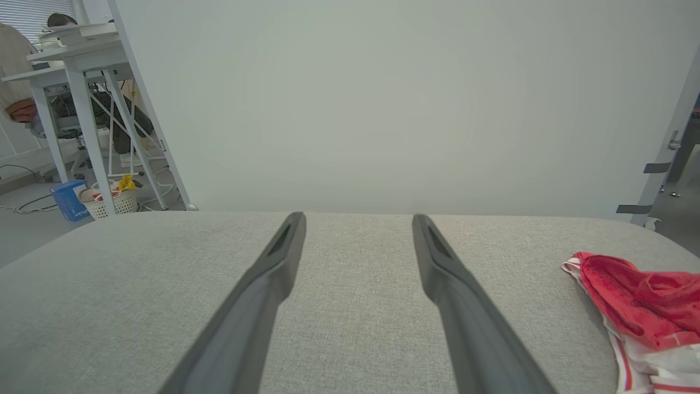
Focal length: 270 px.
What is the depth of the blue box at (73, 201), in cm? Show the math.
True span ≈ 22.1 cm
Opposite edges: (66, 182), (80, 218)
Span in the image = √((80 − 66)² + (218 − 182)²) = 39 px
Distance = focal length × true span / span in the image = 270 × 22.1 / 39 = 153.0 cm
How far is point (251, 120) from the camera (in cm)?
66.9
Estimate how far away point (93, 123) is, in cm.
102.6
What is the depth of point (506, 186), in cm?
57.1
